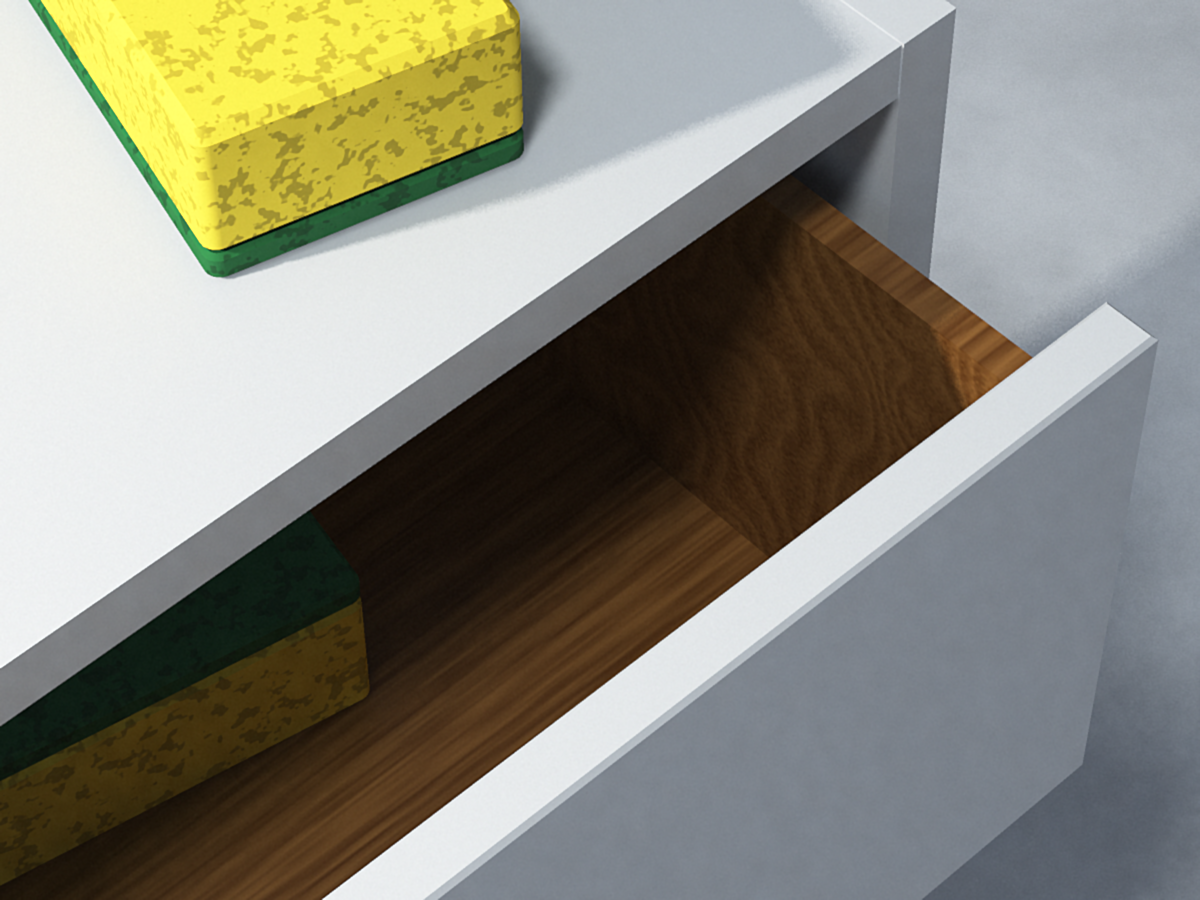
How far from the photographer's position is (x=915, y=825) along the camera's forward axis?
2.191 ft

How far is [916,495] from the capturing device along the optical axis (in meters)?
0.59

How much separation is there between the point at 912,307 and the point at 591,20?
7.9 centimetres

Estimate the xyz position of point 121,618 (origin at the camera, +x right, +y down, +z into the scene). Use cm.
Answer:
(-7.6, 2.7, 56.6)

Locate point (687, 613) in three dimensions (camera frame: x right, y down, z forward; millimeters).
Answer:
(18, 34, 737)

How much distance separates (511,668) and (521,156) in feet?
0.48

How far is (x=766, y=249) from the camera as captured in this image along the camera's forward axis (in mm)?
676

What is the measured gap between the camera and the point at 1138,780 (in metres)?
1.09

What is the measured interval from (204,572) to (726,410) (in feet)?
0.58

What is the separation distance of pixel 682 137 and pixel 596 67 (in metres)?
0.02

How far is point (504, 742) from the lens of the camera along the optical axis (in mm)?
717

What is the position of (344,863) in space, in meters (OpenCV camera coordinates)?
(-0.050, 0.081, 0.699)

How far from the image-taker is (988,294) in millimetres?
1212

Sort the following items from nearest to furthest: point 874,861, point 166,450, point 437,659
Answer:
point 166,450 < point 874,861 < point 437,659

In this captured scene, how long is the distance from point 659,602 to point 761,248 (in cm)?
9.5

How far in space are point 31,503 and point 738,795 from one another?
0.13 metres

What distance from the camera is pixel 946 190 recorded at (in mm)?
1242

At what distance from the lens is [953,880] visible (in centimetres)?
106.4

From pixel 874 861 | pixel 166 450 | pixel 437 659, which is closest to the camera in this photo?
pixel 166 450

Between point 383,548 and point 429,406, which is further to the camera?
point 383,548

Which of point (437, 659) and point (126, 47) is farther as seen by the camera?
point (437, 659)

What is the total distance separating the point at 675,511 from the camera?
0.75 m

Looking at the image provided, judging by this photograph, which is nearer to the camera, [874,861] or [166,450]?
[166,450]
